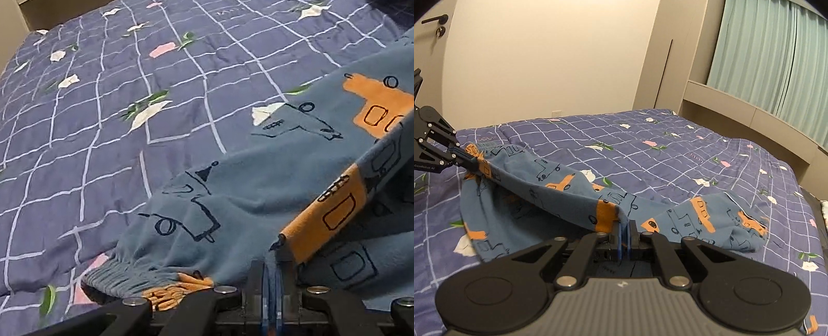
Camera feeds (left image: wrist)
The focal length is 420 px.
The camera depth at the purple checked quilt at pixel (x=166, y=55) is 23 in.
Of the point at (x=46, y=294) and the point at (x=207, y=9), the one nearer the lens is the point at (x=46, y=294).
The estimated depth of the point at (x=29, y=127) from the camera is 21 in.
